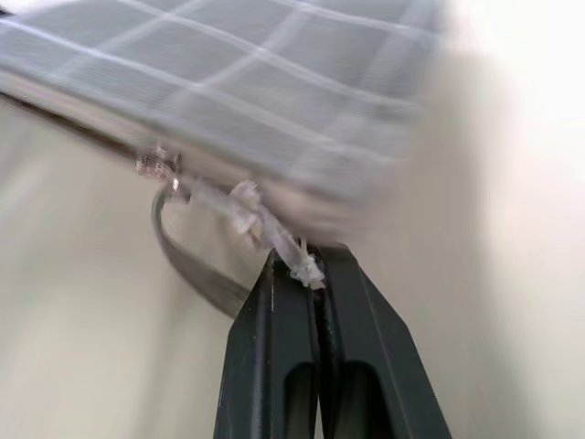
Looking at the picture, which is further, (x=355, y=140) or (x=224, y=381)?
(x=355, y=140)

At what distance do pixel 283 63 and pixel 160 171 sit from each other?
0.164 feet

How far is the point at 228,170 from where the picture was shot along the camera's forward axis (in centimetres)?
7.8

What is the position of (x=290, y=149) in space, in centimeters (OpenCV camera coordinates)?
(0.1, -1.6, 8.1)

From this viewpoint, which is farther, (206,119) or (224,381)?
(206,119)

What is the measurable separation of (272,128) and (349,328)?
0.160 ft

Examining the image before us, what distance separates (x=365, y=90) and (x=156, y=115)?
5.7 cm

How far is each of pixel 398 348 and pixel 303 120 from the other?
0.185ft

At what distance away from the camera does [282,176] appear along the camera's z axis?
0.248ft

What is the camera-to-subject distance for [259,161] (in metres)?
0.077

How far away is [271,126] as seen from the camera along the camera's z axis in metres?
0.086

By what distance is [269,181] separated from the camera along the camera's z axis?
76mm

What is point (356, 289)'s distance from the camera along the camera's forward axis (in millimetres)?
69

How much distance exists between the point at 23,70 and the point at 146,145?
35mm

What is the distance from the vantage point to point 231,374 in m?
0.060

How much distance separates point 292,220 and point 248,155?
1.7 centimetres

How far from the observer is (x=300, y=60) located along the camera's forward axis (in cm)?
10.5

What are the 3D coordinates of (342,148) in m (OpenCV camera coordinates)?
(0.013, -0.017, 0.085)

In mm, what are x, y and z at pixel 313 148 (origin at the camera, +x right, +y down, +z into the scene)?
(6, -16, 83)

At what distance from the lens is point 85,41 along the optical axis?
9.6 centimetres
